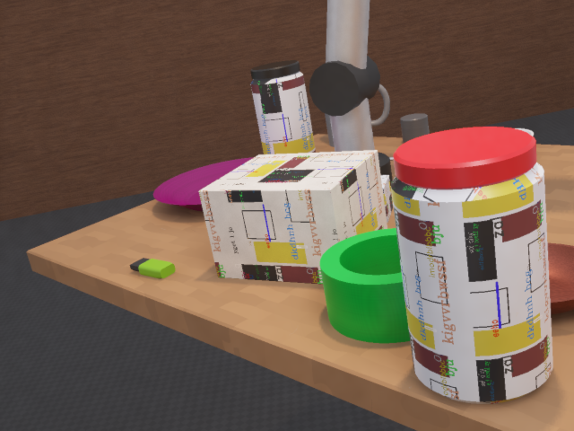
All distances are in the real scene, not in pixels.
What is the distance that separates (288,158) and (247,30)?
3624 mm

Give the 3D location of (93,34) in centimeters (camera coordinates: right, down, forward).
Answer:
(-116.3, -108.7, 404.0)

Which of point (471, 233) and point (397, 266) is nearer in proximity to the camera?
point (471, 233)

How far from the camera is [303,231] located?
1.946 ft

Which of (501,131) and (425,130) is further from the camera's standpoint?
(425,130)

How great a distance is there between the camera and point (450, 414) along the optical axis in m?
0.41

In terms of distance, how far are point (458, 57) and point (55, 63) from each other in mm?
2531

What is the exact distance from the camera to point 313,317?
0.55 meters

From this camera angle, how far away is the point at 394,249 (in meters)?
0.56

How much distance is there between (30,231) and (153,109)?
105.2 centimetres

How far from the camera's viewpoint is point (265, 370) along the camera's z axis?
2.11 meters

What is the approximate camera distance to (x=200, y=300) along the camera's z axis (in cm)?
61.8

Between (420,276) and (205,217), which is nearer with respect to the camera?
(420,276)

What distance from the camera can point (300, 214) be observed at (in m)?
0.59

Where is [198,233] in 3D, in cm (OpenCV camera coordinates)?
(-10.4, 2.2, 79.3)

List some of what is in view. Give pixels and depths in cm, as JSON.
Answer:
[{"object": "jar", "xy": [282, 108], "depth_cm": 95.3}, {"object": "plug", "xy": [153, 268], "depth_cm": 68.3}]

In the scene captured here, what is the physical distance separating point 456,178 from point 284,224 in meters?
0.26

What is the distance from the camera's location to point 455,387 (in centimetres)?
40.6
